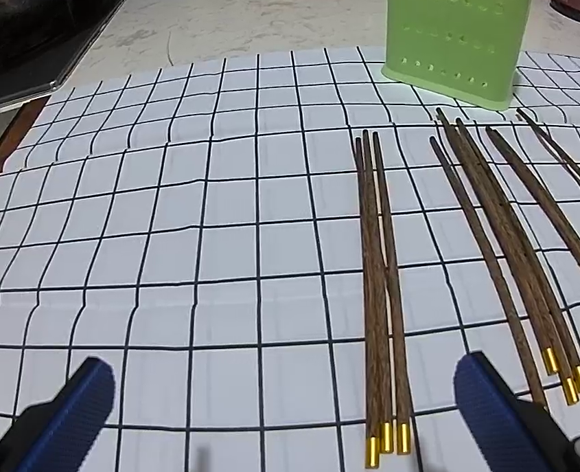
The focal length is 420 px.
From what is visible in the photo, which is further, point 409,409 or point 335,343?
point 335,343

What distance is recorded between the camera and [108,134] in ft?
1.23

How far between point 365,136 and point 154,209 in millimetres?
183

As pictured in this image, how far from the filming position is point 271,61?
456 millimetres

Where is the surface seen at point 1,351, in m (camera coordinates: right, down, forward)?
(-0.197, 0.078, 0.232)

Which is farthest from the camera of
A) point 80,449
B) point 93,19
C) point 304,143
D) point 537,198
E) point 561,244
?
point 93,19

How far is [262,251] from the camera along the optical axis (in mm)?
277

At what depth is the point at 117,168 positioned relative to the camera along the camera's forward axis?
343mm

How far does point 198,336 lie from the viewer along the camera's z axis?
23.8cm

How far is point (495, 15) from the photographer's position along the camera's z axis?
309 millimetres

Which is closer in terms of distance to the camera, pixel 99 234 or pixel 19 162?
pixel 99 234

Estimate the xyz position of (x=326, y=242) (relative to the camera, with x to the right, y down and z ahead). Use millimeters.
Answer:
(24, 4, 280)

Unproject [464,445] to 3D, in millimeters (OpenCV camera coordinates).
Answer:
(92, 109, 188)

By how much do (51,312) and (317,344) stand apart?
7.02 inches

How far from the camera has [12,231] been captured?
0.31 metres

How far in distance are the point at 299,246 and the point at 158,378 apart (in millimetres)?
122

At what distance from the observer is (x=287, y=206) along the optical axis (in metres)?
0.30

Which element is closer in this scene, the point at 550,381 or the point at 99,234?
the point at 550,381

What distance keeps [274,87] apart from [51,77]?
1.077 feet

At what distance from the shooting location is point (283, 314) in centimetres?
24.6

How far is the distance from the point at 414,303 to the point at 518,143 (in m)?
0.21

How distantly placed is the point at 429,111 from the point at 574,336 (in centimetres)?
24.3

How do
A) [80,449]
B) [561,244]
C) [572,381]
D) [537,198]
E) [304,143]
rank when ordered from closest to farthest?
1. [80,449]
2. [572,381]
3. [561,244]
4. [537,198]
5. [304,143]
